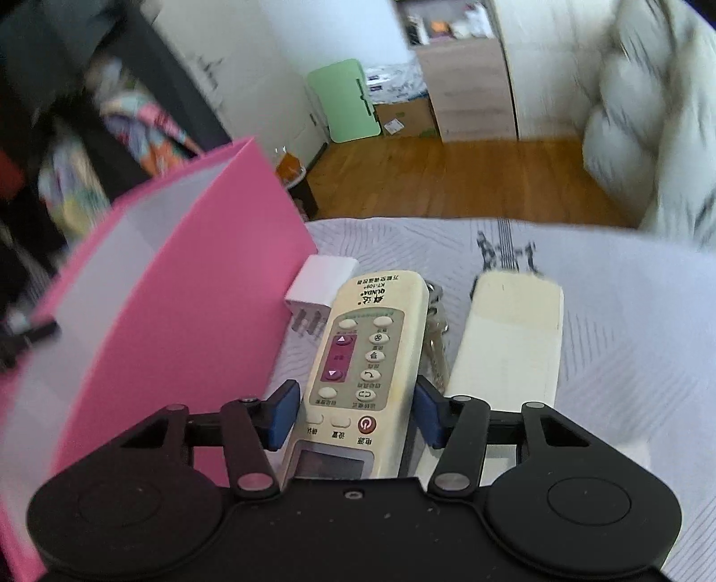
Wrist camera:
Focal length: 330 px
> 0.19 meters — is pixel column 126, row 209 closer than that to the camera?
No.
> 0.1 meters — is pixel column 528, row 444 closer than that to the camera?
Yes.
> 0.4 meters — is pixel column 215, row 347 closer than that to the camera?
Yes.
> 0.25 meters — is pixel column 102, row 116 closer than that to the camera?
No.
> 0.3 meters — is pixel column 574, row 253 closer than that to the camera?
Yes.
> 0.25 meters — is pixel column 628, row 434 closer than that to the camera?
Yes.
